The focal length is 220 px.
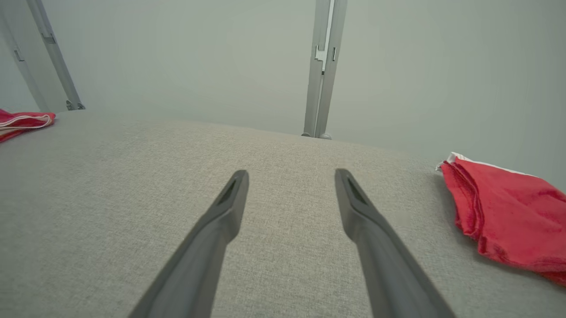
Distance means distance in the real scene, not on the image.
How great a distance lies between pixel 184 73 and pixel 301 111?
0.42 m

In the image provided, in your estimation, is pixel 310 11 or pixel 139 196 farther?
pixel 310 11

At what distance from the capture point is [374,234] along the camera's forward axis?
71mm

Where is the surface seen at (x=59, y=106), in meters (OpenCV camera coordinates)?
(-0.936, -0.215, 0.871)

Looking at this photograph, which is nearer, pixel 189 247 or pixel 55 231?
pixel 189 247

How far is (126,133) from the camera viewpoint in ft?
1.30

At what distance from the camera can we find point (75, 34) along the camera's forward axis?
0.75m

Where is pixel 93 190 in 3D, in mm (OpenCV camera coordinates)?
(-235, 40, 264)

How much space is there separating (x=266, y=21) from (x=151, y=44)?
16.10 inches

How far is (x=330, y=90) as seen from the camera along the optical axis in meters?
0.66

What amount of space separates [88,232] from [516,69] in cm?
90.3

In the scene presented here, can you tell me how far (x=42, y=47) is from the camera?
2.541 ft

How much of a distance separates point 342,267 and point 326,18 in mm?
604

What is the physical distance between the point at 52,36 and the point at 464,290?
132.8 centimetres

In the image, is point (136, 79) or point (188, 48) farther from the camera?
point (136, 79)

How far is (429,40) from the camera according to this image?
1.780 ft

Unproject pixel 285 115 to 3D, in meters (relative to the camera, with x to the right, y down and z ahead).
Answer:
(0.011, -0.140, 0.731)

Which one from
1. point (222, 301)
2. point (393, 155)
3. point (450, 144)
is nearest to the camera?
point (222, 301)

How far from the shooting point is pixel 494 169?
0.27m

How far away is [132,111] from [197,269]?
1.02 metres

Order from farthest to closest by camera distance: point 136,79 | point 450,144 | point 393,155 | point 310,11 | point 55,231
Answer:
point 136,79 → point 450,144 → point 310,11 → point 393,155 → point 55,231

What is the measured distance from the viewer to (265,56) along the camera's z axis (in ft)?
2.14

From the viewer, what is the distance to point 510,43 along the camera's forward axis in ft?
1.65
